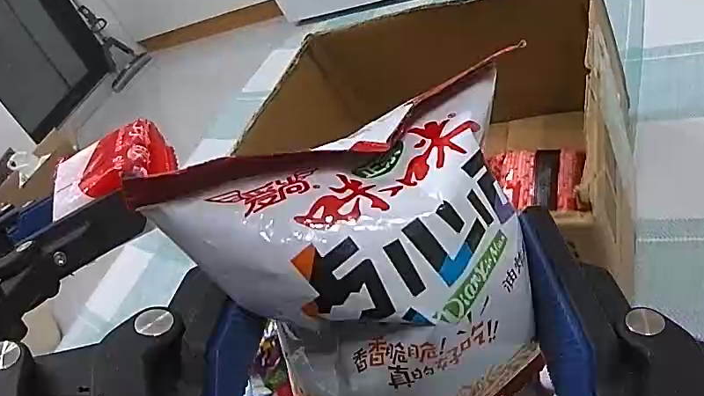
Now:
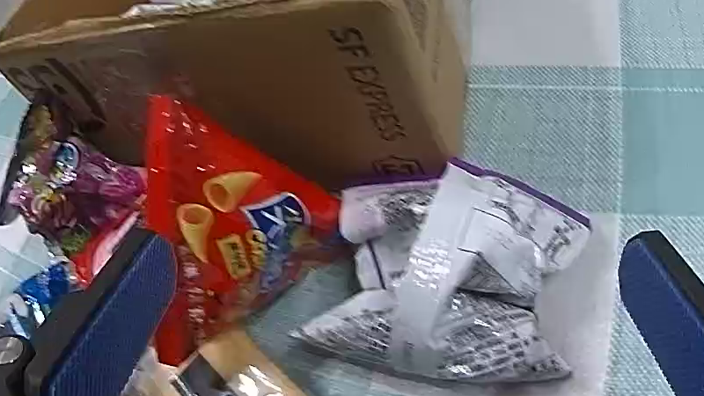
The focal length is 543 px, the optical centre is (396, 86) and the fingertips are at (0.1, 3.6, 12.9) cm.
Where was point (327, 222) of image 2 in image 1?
[525, 371]
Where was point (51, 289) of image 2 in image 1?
out of view
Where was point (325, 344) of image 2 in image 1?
out of view
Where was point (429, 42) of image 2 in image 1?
[618, 230]
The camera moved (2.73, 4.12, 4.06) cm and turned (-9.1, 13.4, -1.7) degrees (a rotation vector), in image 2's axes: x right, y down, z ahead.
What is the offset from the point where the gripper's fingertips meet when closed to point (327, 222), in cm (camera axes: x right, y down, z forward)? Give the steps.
Same point in image 1: (525, 371)
Lens distortion: too large to triangulate
Depth ≈ 18.9 cm
Right of the camera = (x - centre x) × depth / focal length = (327 - 396) × 18.9 / 543 = -2.4 cm
Down from the camera = (y - centre y) × depth / focal length = (222 - 86) × 18.9 / 543 = 4.7 cm
From the fingertips = (right, down, depth) - fingertips = (-2.4, 4.7, 18.9) - (0.1, 3.6, 12.9) = (-2.5, 1.1, 6.0) cm
Between the fingers? no
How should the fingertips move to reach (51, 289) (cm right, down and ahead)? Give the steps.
Same point in image 1: out of view, so can't triangulate
Depth ≈ 19.4 cm
Right of the camera ≈ -15.4 cm
Down from the camera ≈ 9.1 cm
From the fingertips = (right, down, depth) - fingertips = (-15.4, 9.1, 19.4) - (0.1, 3.6, 12.9) = (-15.5, 5.5, 6.5) cm
Between the fingers? no
